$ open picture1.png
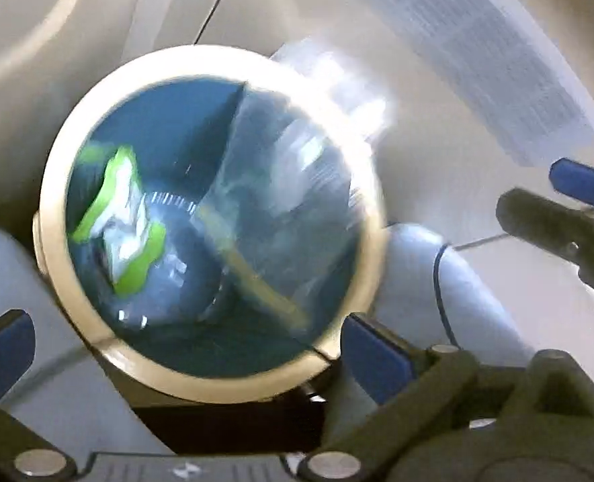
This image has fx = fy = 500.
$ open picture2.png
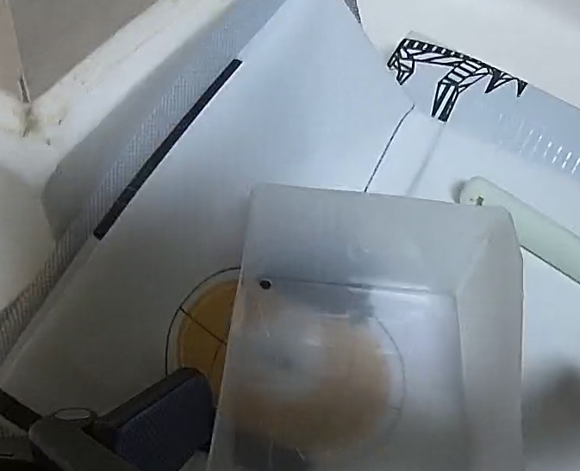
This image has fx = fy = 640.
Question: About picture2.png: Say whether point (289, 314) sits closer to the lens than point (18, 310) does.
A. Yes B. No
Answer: B. No

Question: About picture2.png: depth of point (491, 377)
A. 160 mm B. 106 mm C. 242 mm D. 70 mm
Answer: A. 160 mm

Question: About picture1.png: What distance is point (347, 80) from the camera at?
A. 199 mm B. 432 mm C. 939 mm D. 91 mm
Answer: B. 432 mm

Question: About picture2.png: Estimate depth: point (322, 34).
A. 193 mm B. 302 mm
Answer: A. 193 mm

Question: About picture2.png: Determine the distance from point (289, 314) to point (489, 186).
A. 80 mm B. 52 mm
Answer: A. 80 mm

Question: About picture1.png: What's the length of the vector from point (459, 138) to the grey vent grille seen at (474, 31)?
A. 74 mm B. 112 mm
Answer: B. 112 mm

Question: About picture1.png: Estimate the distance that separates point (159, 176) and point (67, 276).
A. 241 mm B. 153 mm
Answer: A. 241 mm

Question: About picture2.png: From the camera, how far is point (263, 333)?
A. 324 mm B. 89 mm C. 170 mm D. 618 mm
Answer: C. 170 mm

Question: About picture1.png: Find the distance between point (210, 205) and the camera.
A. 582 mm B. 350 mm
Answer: A. 582 mm

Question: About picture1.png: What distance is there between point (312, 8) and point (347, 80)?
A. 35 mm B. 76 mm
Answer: B. 76 mm

